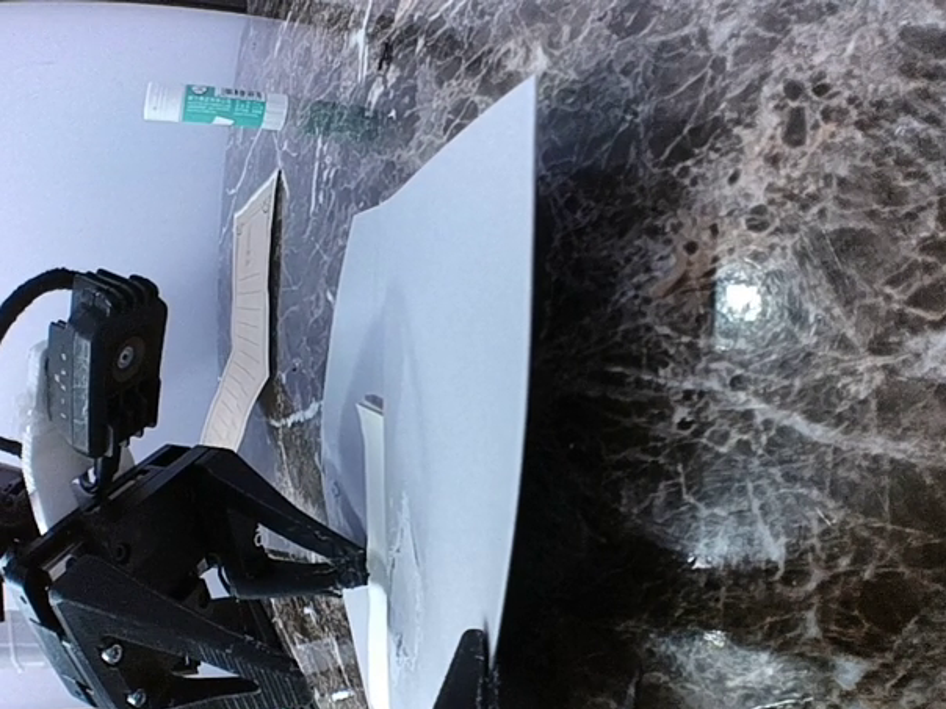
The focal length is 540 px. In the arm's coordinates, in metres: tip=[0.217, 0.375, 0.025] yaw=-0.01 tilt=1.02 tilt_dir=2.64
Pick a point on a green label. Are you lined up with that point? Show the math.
Green label: at (207, 102)
Where the gripper would land if lowered vertically: (555, 624)
Offset right in the image ~ -0.233 m
Offset up in the image ~ 0.208 m
Image right, in the arm's axes = (cos(yaw), sin(yaw)) = (cos(-0.01), sin(-0.01)) = (1.000, -0.010)
Image up, in the arm's axes = (-sin(yaw), cos(yaw)) = (0.010, 1.000)
Move = offset right * image right + offset up * image up = -0.233 * (1.000, -0.010) + 0.208 * (0.010, 1.000) = (-0.231, 0.210) m
New position = tip + move = (0.217, 0.375) + (-0.231, 0.210) = (-0.014, 0.585) m
Length of the move = sqrt((-0.231)**2 + 0.210**2) = 0.312 m
Lined up (within 0.02 m)? 0.312 >= 0.02, so no
